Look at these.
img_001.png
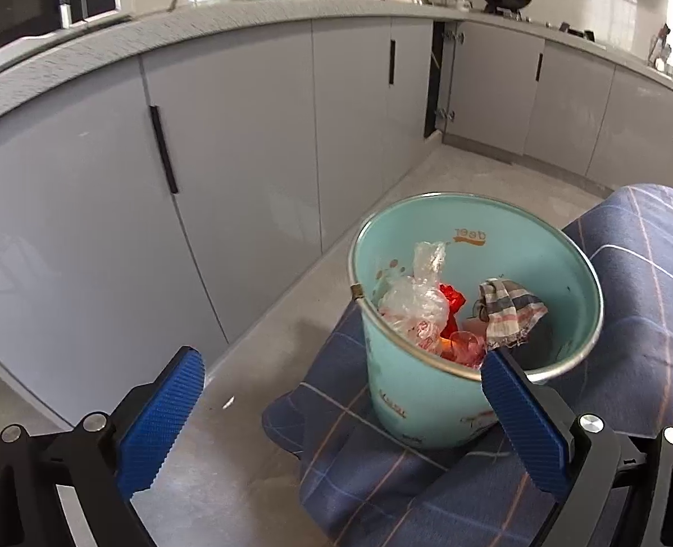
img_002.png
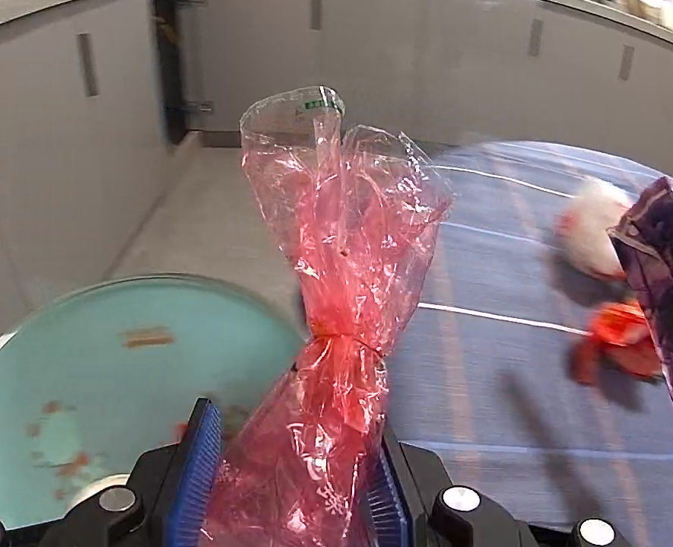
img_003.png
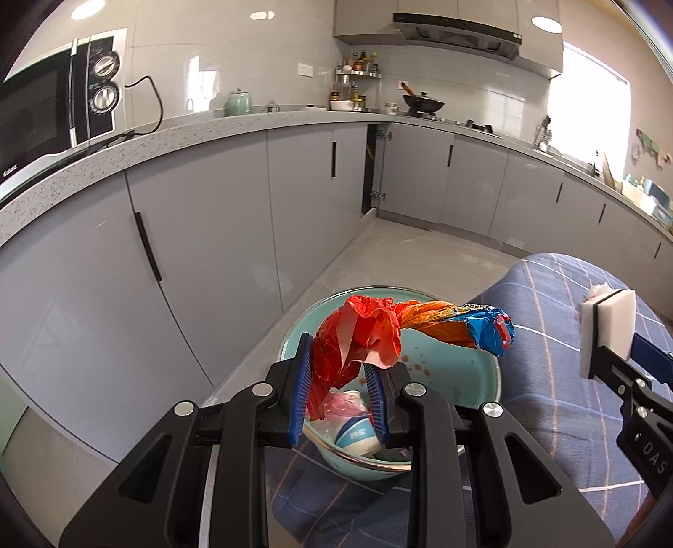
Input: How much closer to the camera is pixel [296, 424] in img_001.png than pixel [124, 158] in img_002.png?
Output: 66 centimetres
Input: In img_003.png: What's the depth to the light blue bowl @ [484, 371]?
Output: Around 23 centimetres
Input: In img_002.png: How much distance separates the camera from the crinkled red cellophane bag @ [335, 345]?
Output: Around 11 centimetres
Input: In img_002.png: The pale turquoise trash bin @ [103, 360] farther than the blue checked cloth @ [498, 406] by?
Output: Around 10 centimetres
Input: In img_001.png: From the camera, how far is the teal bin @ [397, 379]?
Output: Around 26 centimetres
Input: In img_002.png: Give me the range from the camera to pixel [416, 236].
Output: Around 12 centimetres
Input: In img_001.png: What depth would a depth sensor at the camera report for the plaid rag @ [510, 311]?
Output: Around 31 centimetres
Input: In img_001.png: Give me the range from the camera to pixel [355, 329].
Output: Around 49 centimetres
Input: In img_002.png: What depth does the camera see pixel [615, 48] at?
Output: Around 147 centimetres
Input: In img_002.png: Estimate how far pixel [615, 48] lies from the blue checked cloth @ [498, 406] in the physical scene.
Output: Around 189 centimetres
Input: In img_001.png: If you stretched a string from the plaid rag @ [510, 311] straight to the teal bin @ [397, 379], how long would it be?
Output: Around 14 centimetres
